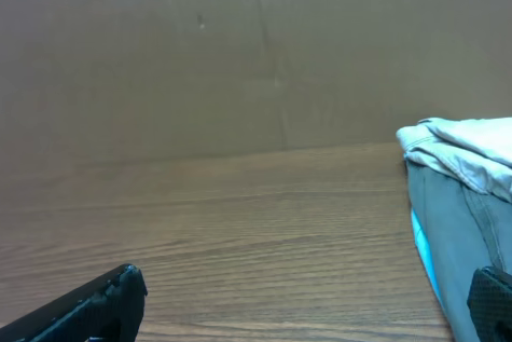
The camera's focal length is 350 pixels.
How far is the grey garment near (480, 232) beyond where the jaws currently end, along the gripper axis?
about 18 centimeters
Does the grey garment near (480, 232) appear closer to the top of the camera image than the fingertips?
yes
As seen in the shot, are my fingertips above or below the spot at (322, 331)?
above
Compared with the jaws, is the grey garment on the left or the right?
right
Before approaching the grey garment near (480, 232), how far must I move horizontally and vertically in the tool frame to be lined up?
15 centimeters right, then 12 centimeters down
